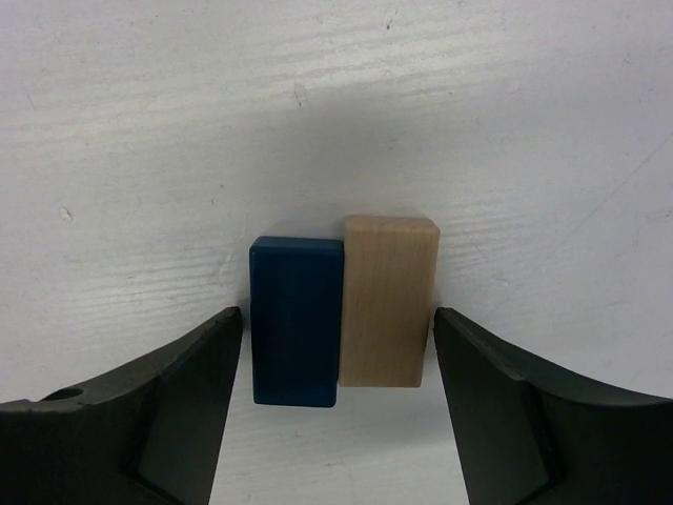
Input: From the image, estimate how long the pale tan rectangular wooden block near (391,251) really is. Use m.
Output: 0.058
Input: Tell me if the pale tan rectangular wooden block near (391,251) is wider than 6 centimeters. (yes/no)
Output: no
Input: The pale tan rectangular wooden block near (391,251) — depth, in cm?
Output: 12.9
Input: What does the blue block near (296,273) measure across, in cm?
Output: 2.9
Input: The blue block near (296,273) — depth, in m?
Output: 0.130
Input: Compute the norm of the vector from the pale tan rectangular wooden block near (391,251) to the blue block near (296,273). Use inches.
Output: 1.2
